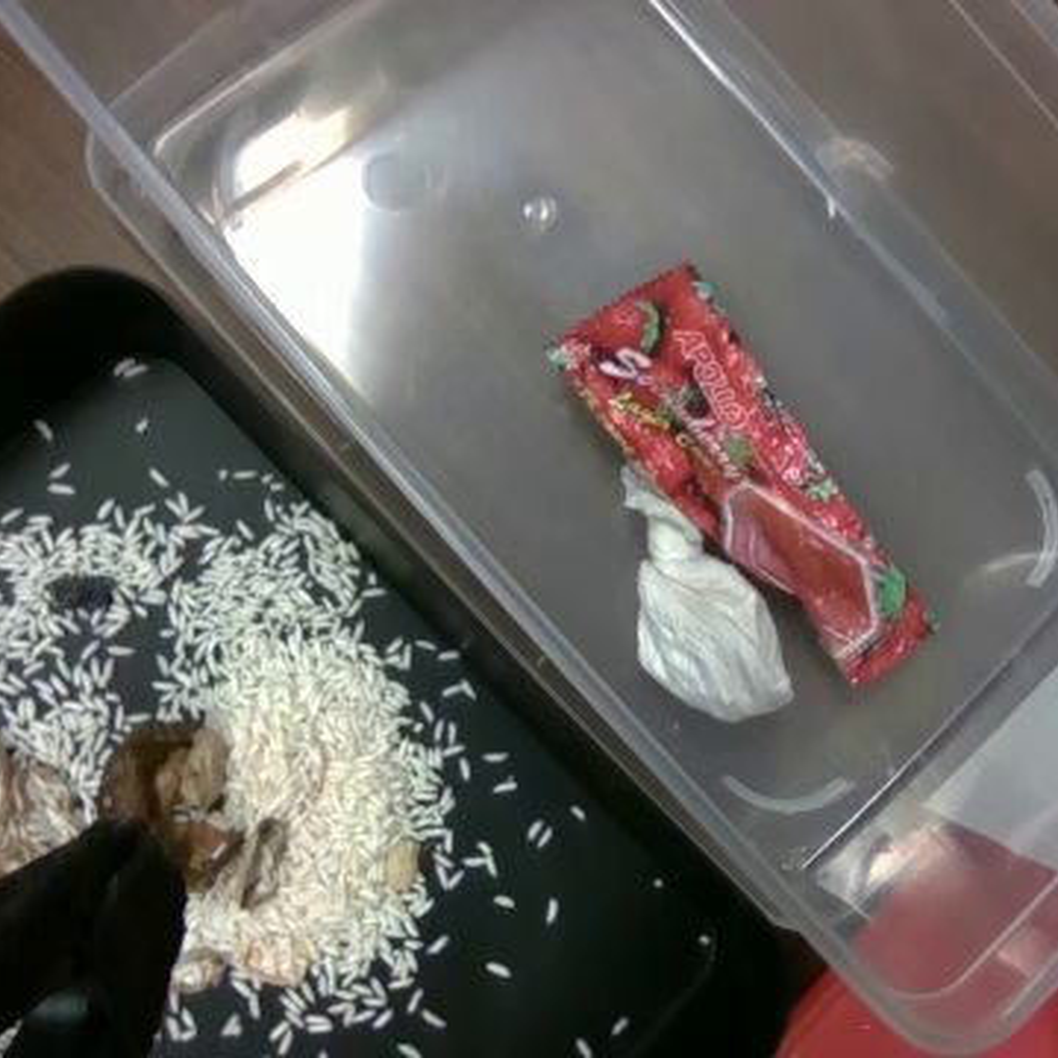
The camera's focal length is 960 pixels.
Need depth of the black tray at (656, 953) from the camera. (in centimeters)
27.7 cm

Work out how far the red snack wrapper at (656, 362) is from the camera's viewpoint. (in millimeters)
280 mm

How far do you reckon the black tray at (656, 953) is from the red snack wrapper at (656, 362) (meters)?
0.172 m

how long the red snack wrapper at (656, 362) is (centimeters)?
13.4 cm

